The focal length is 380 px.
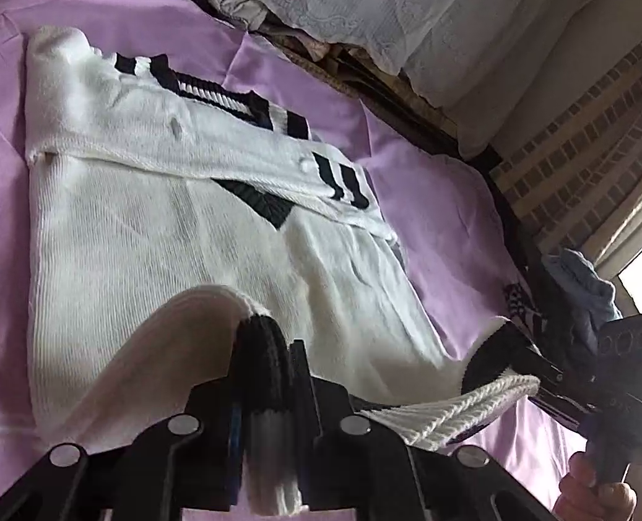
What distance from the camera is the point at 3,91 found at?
159mm

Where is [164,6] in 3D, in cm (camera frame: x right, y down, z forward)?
(-21.6, -37.7, 43.4)

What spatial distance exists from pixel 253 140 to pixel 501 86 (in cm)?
88.2

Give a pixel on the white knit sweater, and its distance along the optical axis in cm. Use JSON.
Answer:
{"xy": [159, 224], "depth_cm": 20.1}

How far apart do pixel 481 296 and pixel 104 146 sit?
525 mm

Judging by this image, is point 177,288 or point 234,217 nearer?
point 177,288

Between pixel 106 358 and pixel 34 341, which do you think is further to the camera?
pixel 106 358

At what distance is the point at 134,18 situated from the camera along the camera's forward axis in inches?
14.65

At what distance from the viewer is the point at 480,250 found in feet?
2.271

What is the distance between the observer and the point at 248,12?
60.6cm

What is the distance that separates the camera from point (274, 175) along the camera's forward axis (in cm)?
31.0

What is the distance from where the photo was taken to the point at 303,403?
0.090m

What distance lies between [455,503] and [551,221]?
0.948m

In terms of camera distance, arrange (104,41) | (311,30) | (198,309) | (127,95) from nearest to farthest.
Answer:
1. (198,309)
2. (127,95)
3. (104,41)
4. (311,30)

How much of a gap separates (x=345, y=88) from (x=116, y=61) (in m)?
0.579

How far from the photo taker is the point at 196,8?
482mm

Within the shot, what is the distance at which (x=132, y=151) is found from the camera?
0.691ft

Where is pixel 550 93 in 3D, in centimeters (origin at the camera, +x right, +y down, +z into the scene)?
(67.0, -46.2, 86.7)
